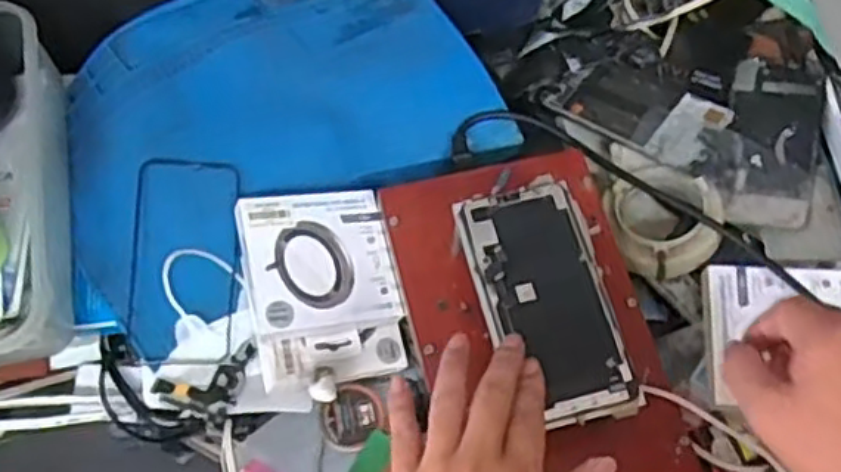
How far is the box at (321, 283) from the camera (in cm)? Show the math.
Opposite edges: (288, 194), (327, 401)
Actual span parallel to the image plane ≈ 15.4 cm
Span in the image = √((327 - 288)² + (401 - 194)²) = 211 px
Focal length ≈ 880 px
Depth = focal length × actual span / span in the image = 880 × 15.4 / 211 = 64.2 cm
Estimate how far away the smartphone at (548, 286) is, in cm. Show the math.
Opposite edges: (509, 192), (584, 421)
Actual span parallel to the image plane ≈ 15.3 cm
Span in the image = √((584 - 509)² + (421 - 192)²) = 241 px
Depth = focal length × actual span / span in the image = 880 × 15.3 / 241 = 55.9 cm
